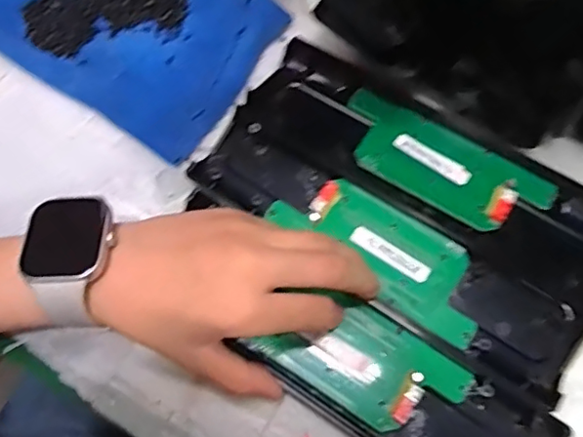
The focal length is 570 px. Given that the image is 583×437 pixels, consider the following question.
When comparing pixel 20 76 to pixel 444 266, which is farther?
pixel 20 76

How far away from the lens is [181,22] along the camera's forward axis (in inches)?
15.68

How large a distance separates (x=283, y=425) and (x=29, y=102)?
26.8 centimetres

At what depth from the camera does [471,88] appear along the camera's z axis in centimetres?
33.3

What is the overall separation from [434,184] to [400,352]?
104 millimetres

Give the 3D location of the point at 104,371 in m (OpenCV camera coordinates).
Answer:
(-0.108, 0.089, 0.332)

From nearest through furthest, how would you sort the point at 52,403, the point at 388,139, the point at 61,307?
1. the point at 61,307
2. the point at 388,139
3. the point at 52,403

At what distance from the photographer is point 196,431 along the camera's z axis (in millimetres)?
323

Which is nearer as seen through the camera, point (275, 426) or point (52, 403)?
point (275, 426)

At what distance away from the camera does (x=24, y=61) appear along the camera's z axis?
39.2 cm

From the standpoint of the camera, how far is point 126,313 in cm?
27.5

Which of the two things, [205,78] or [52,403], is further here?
[52,403]

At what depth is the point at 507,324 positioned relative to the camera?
33.3 cm

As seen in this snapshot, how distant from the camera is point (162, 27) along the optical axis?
1.308ft

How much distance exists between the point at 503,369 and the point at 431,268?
0.067 m

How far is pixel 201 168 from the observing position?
0.360 m

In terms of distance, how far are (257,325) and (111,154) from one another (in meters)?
0.171

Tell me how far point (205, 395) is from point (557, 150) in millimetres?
265

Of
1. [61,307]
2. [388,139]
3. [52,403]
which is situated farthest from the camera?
[52,403]

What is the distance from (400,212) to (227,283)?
0.436 feet

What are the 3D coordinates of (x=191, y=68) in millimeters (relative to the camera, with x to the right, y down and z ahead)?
(-68, -102, 387)

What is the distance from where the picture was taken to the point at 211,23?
394 mm

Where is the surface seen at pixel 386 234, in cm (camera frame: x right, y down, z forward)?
(5.7, 1.0, 34.6)
